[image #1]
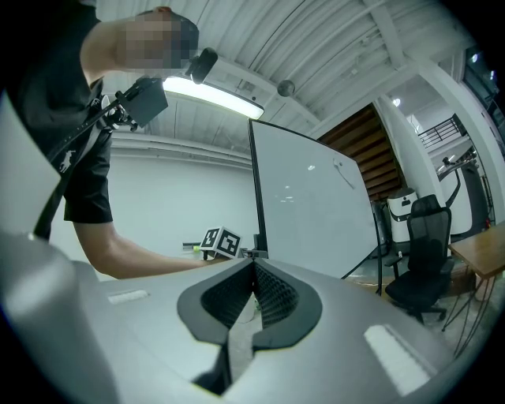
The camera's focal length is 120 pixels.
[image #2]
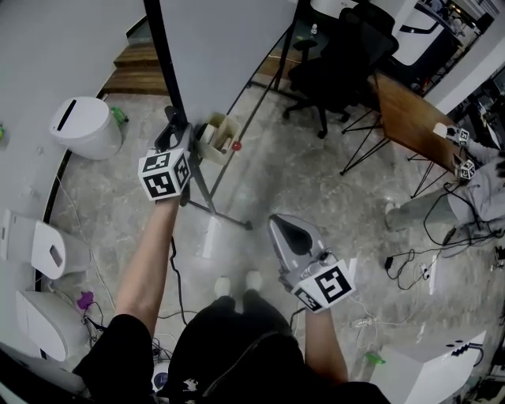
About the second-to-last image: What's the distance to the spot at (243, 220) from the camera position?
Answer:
about 7.4 ft
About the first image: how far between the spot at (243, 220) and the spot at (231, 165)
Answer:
about 3.9 ft
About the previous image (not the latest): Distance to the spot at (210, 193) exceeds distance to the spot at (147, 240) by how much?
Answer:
about 2.4 ft
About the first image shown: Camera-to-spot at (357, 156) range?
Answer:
about 6.4 ft
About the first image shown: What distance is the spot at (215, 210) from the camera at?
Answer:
about 6.8 ft
